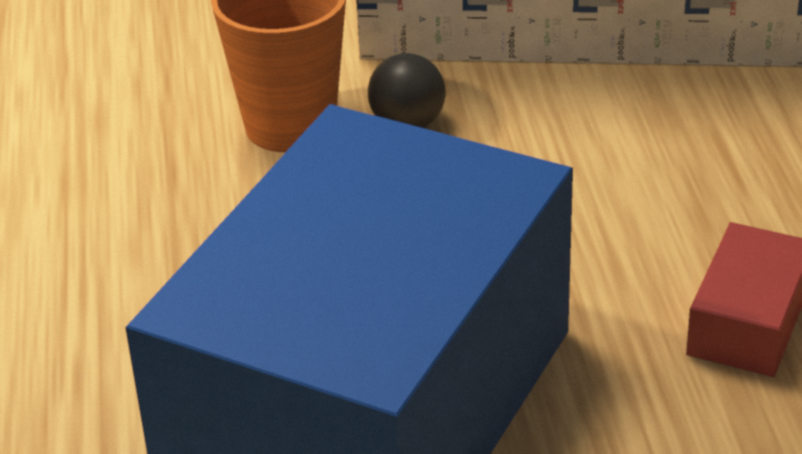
Operator: Looking at this photo, what's the depth of the block at (x=748, y=300)?
Robot: 77.2 cm
Operator: Between pixel (x=759, y=2) and the box at (x=362, y=301), what's the distance?
Robot: 35.4 cm
Operator: Could you check which is nearer to the camera, the cup at (x=282, y=63) or pixel (x=416, y=146)?
Robot: pixel (x=416, y=146)
Operator: Of the ball at (x=407, y=90) and the box at (x=362, y=301), which sits deeper in the scene?
Robot: the ball
Operator: What's the spatial distance between the cup at (x=282, y=63) and the ball at (x=407, y=90)?
Robot: 6.6 cm
